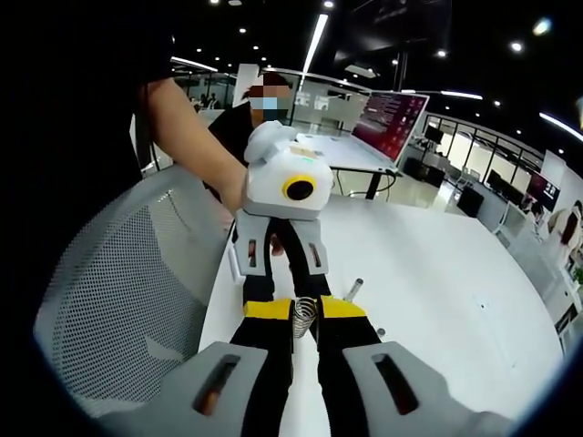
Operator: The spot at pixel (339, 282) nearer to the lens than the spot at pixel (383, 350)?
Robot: No
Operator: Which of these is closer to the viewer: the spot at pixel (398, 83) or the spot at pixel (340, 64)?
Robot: spot at pixel (398, 83)
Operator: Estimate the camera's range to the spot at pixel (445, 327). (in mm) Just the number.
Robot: 236
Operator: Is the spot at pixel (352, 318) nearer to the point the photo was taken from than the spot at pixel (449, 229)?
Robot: Yes
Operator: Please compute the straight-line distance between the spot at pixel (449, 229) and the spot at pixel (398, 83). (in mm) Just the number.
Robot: 578
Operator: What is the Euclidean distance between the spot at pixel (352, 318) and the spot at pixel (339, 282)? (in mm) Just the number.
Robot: 257
